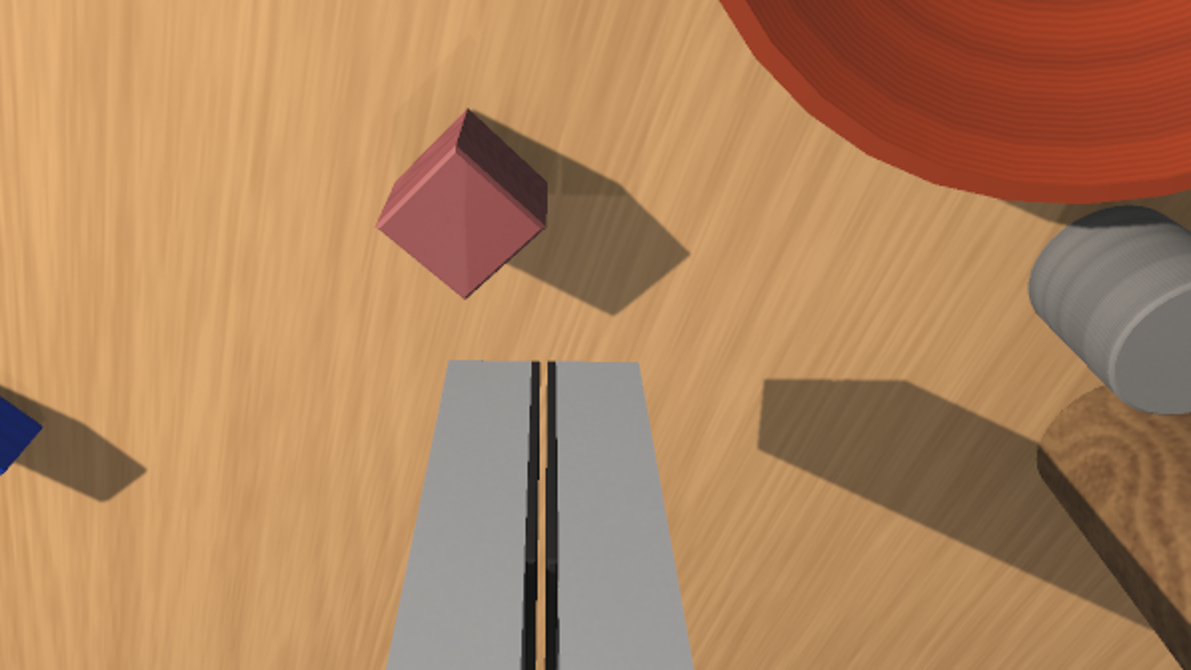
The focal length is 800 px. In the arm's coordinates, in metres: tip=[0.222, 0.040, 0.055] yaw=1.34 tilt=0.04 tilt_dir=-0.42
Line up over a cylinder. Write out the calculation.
Cylinder: pixel (1124, 303)
Going straight down, the gripper lands at: (546, 275)
Offset right in the picture ≈ 0.096 m
Offset up in the picture ≈ 0.010 m (as if seen from straight overhead; perspective puts the point's pixel below the landing spot)
Picture right, in the arm's axes = (cos(yaw), sin(yaw)) = (cos(1.34), sin(1.34)) = (0.229, 0.973)
Picture up, in the arm's axes = (-sin(yaw), cos(yaw)) = (-0.973, 0.229)
Move = offset right × picture right + offset up × picture up = 0.096 × (0.229, 0.973) + 0.010 × (-0.973, 0.229) = (0.012, 0.096) m
Goal = tip + move = (0.222, 0.040) + (0.012, 0.096) = (0.234, 0.136) m
Distance to move = √(0.012² + 0.096²) = 0.097 m
Lined up before the move (within 0.02 m)? 0.097 ≥ 0.02, so no
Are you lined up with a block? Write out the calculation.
Block: pixel (466, 207)
Going straight down, the gripper lands at: (546, 275)
Offset right in the picture ≈ -0.014 m
Offset up in the picture ≈ 0.023 m
Picture right, in the arm's axes = (cos(yaw), sin(yaw)) = (cos(1.34), sin(1.34)) = (0.229, 0.973)
Picture up, in the arm's axes = (-sin(yaw), cos(yaw)) = (-0.973, 0.229)
Move = offset right × picture right + offset up × picture up = -0.014 × (0.229, 0.973) + 0.023 × (-0.973, 0.229) = (-0.026, -0.008) m
Goal = tip + move = (0.222, 0.040) + (-0.026, -0.008) = (0.196, 0.032) m
Distance to move = √((-0.026)² + (-0.008)²) = 0.027 m
Lined up (within 0.02 m)? 0.027 ≥ 0.02, so no
